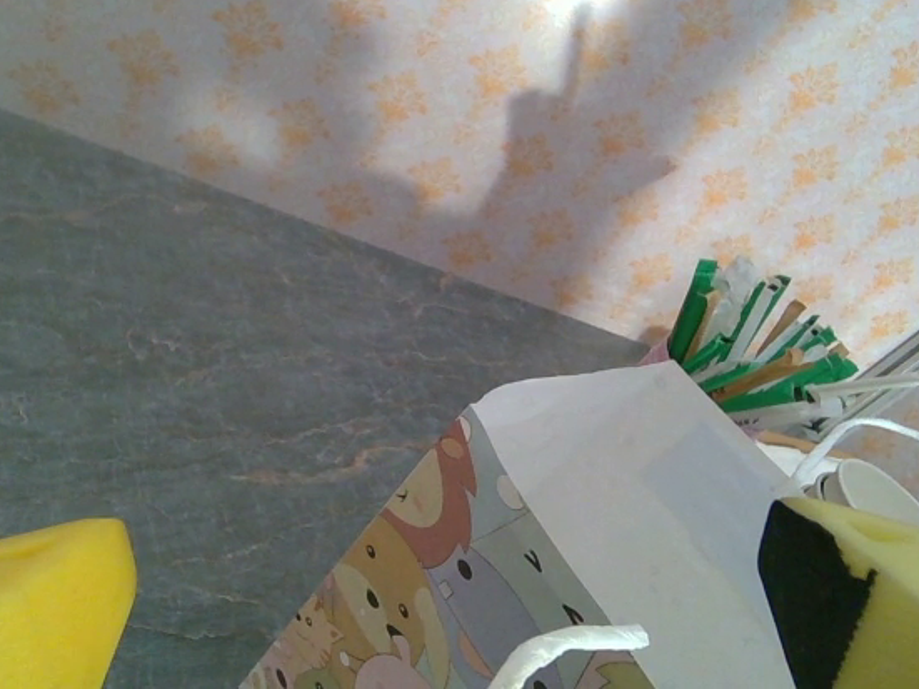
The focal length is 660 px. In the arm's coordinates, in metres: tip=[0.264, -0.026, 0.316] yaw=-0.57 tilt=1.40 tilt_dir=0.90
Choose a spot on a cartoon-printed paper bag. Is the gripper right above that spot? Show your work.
Cartoon-printed paper bag: at (601, 497)
Where the gripper would land: below the image
Offset right in the image ≈ 0.074 m
Offset up in the image ≈ 0.058 m
Image right, in the arm's axes = (cos(yaw), sin(yaw)) = (cos(-0.57), sin(-0.57)) = (0.842, -0.540)
Image up, in the arm's axes = (-sin(yaw), cos(yaw)) = (0.540, 0.842)
Move = offset right × image right + offset up × image up = 0.074 × (0.842, -0.540) + 0.058 × (0.540, 0.842) = (0.094, 0.009) m
New position = tip + move = (0.264, -0.026) + (0.094, 0.009) = (0.358, -0.017) m
Length of the move = √(0.094² + 0.009²) = 0.094 m
Lined up (within 0.02 m)? 0.094 ≥ 0.02, so no
